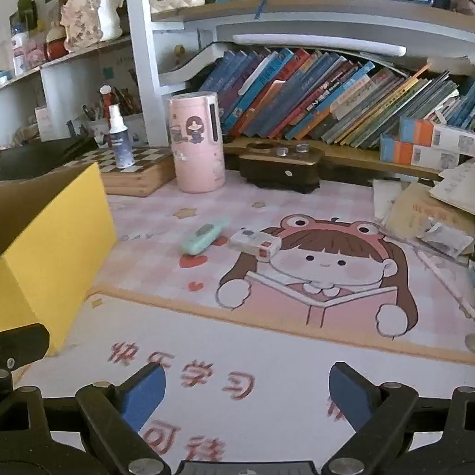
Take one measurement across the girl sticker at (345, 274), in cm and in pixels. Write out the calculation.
Real size ~ 19.7 cm
Edge pixels: (237, 260), (407, 283)
Size in the image = sqrt((407 - 237)**2 + (283 - 260)**2) = 172 px
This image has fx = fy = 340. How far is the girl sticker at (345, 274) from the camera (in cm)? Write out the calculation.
Depth = focal length * real size / size in the image = 340 * 19.7 / 172 = 38.9 cm
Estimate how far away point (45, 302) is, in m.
0.280
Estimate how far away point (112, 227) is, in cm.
43.9
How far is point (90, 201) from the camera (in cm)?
37.0
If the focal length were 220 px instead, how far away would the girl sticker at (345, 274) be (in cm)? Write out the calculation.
Depth = focal length * real size / size in the image = 220 * 19.7 / 172 = 25.2 cm
